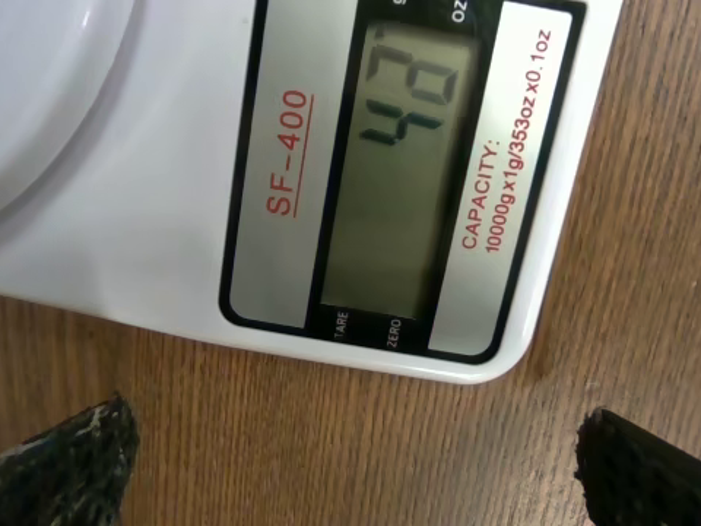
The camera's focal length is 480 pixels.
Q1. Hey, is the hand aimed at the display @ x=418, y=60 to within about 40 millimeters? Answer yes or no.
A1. No.

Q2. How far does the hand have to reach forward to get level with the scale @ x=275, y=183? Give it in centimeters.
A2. About 1.4 centimeters.

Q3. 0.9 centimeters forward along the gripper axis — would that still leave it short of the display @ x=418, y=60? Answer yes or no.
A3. Yes.

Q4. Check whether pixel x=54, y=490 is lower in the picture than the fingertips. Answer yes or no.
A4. Yes.

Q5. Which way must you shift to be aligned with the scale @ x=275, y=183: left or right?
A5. Left.

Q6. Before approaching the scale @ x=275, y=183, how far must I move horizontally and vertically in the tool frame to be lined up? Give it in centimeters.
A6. Left 1.6 centimeters; up 4.7 centimeters.

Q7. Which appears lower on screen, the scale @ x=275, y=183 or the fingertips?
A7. The fingertips.

